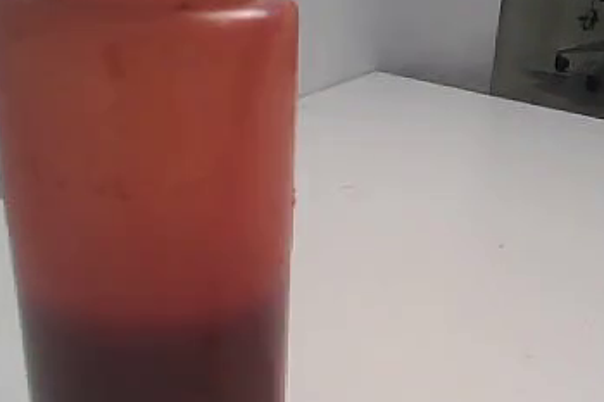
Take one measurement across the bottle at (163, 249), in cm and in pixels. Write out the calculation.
True size ≈ 6.8 cm
Opposite edges: (11, 249), (290, 249)
Apparent size = 290 − 11 = 279 px
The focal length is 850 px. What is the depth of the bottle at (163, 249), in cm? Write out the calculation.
Depth = focal length × true size / apparent size = 850 × 6.8 / 279 = 20.7 cm
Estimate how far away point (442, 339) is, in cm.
36.8
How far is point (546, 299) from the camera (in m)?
0.411
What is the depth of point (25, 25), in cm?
18.2
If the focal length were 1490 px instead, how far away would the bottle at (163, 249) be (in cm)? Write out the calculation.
Depth = focal length × true size / apparent size = 1490 × 6.8 / 279 = 36.3 cm
